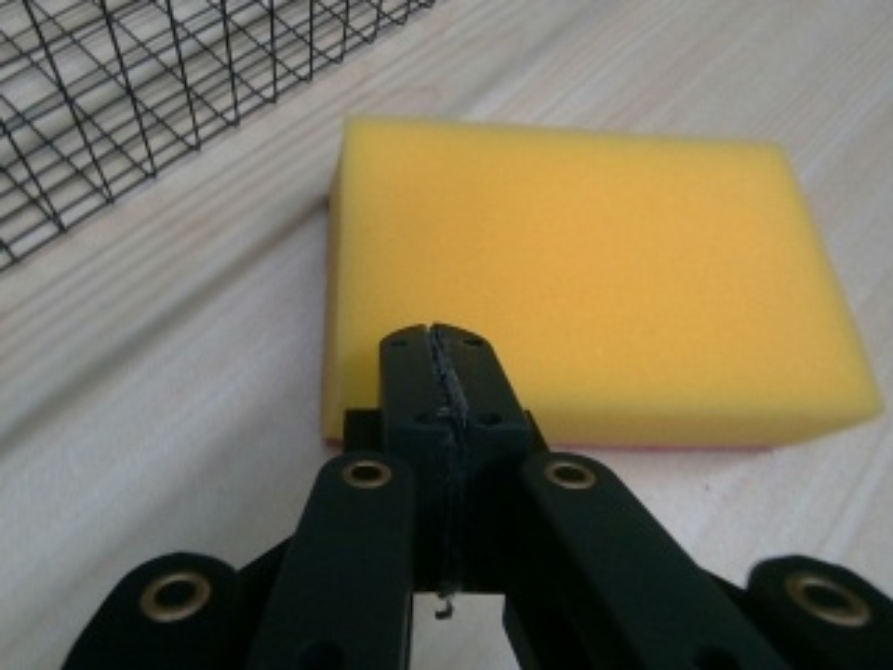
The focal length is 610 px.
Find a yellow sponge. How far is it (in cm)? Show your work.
Position in the image: (618, 249)
Opposite edges: (601, 442), (610, 135)
Size in pixels = √((610 - 601)² + (442 - 135)²) = 307 px
Physical size ≈ 7.5 cm
Depth = focal length × physical size / size in pixels = 610 × 7.5 / 307 = 14.9 cm
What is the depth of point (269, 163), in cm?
16.5
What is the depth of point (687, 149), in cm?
15.1
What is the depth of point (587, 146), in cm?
14.7
